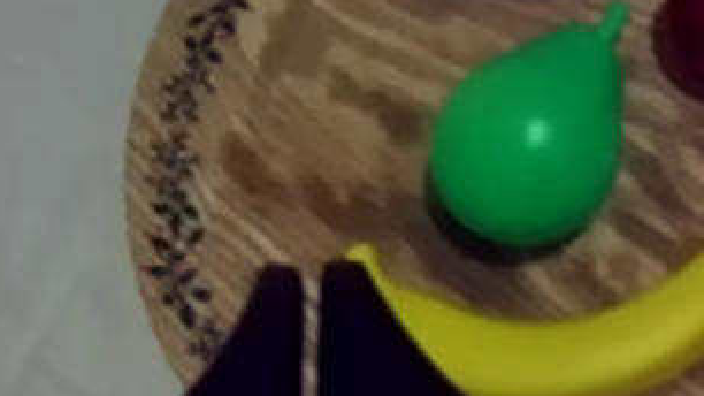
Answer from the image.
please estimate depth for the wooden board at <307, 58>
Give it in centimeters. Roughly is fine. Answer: 38 cm
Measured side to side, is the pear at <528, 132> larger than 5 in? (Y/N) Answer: N
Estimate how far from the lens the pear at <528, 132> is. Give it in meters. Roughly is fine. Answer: 0.28 m
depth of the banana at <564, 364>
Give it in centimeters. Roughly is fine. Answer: 28 cm
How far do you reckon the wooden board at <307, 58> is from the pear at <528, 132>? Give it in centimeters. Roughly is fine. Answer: 12 cm
